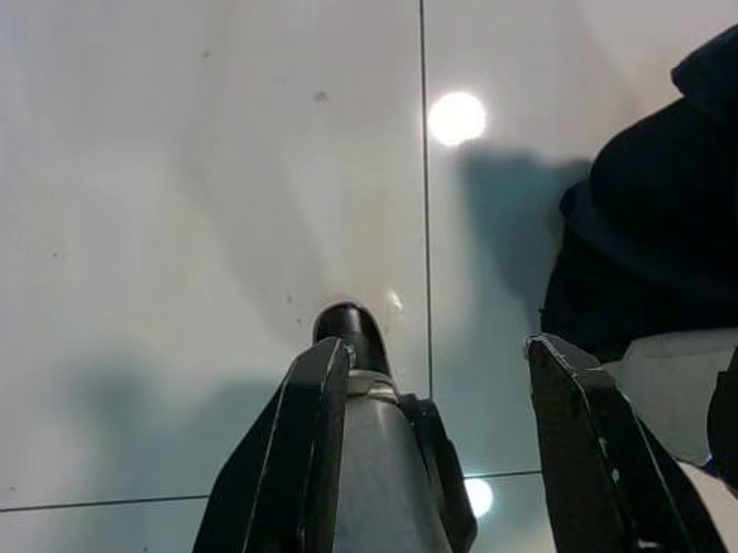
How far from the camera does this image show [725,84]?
13.16 inches

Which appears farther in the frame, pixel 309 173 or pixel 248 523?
pixel 309 173

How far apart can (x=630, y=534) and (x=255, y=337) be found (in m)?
0.570

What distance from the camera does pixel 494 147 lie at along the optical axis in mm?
609

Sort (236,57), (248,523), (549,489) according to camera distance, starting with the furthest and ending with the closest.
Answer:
(236,57) > (549,489) > (248,523)

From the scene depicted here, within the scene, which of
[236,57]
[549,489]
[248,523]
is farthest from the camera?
[236,57]

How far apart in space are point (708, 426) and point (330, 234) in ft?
1.267

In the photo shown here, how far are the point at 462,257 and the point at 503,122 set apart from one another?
0.144 m

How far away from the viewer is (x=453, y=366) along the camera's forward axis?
2.089ft

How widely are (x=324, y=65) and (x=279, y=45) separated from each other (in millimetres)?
46

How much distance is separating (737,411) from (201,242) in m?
0.478

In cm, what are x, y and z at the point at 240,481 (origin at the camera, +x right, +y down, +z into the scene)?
(-1.6, 2.5, 7.4)

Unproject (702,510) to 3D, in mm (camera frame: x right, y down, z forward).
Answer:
(39, 28, 69)

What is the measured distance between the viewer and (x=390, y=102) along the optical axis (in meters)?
0.596

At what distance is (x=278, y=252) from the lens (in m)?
0.609

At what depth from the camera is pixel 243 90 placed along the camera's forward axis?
584 mm

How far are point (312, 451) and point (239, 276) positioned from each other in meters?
0.546

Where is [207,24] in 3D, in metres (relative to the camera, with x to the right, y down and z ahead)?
(-0.154, -0.241, 0.576)

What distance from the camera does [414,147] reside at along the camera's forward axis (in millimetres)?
602

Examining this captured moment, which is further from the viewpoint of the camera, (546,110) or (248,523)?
(546,110)

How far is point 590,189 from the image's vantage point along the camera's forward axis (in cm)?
53.6

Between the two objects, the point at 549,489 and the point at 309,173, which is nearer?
the point at 549,489

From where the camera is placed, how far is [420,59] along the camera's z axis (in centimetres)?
59.7
